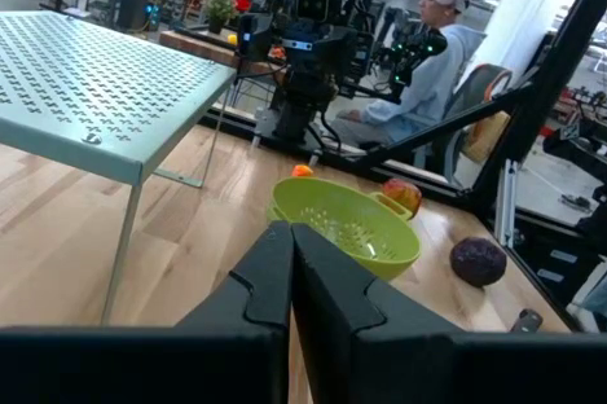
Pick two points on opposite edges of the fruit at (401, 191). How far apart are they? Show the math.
True size: about 5.8 cm
Edges: (389, 180), (418, 207)
Size in the image = sqrt((418 - 389)^2 + (207 - 180)^2) = 40 px
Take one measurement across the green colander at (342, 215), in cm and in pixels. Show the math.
True size: about 14.9 cm
Edges: (280, 182), (417, 255)
Size in the image = sqrt((417 - 280)^2 + (255 - 182)^2) = 155 px
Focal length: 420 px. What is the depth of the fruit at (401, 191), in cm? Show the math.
Distance from the camera = focal length * true size / size in the image = 420 * 5.8 / 40 = 60.9 cm
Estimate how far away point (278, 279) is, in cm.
7.4
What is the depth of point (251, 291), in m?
0.069
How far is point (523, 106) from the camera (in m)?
0.719
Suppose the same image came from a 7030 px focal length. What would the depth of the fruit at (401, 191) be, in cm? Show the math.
Distance from the camera = focal length * true size / size in the image = 7030 * 5.8 / 40 = 1019.4 cm
